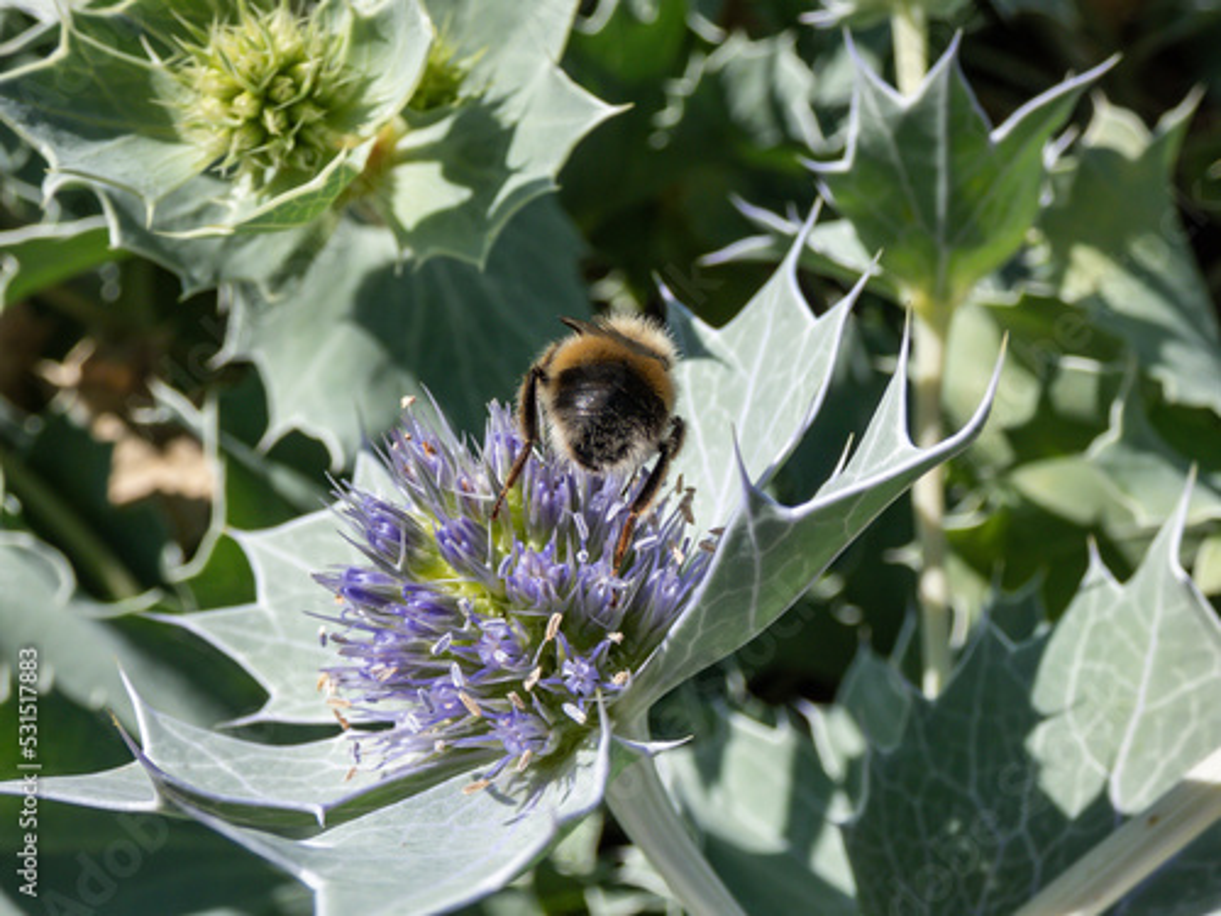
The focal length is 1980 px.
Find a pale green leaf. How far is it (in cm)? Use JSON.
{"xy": [789, 541], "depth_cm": 11.0}
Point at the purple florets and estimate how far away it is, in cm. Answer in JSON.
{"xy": [494, 602], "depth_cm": 13.1}
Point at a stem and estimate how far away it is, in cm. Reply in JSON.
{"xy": [931, 497], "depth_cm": 15.7}
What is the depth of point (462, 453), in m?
0.137
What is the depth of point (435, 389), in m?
0.168
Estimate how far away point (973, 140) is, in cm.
14.8
